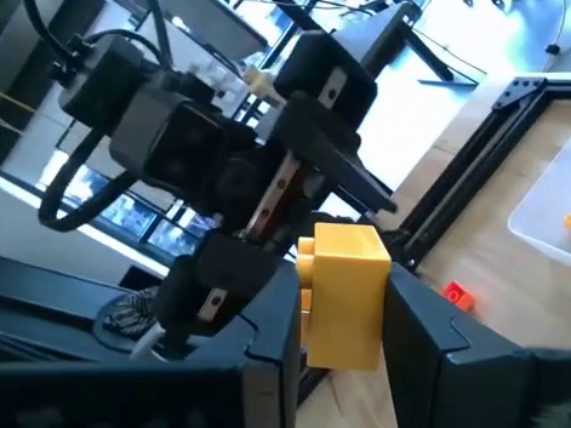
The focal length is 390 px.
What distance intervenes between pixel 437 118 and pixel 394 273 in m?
2.44

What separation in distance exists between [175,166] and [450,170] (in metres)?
0.52

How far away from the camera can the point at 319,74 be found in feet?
0.71

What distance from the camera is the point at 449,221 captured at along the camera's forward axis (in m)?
0.58

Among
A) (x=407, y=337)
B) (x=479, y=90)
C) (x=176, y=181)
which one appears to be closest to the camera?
(x=407, y=337)

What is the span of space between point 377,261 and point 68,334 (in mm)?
2930

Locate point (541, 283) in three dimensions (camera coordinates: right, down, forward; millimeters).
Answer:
(281, 76, 418)

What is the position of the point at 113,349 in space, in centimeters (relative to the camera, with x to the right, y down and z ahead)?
(-83.8, 66.3, 194.0)

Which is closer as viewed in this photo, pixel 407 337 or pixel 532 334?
pixel 407 337

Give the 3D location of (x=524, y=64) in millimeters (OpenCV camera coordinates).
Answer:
(1290, -805, 2054)

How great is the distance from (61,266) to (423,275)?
3321mm

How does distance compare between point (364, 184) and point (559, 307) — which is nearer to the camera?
point (364, 184)

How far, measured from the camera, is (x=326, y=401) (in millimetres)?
590

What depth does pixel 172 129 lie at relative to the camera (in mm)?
201

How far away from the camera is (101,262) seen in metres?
3.30

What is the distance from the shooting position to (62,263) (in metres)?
3.20

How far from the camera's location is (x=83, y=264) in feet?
10.68

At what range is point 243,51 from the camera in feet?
3.64

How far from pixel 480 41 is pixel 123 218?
3.10m

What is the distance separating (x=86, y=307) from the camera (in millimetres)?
2727

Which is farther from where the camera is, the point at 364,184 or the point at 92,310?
the point at 92,310

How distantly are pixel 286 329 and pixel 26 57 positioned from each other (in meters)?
3.62

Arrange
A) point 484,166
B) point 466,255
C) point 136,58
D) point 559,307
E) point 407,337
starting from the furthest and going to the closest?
point 484,166 → point 466,255 → point 559,307 → point 136,58 → point 407,337
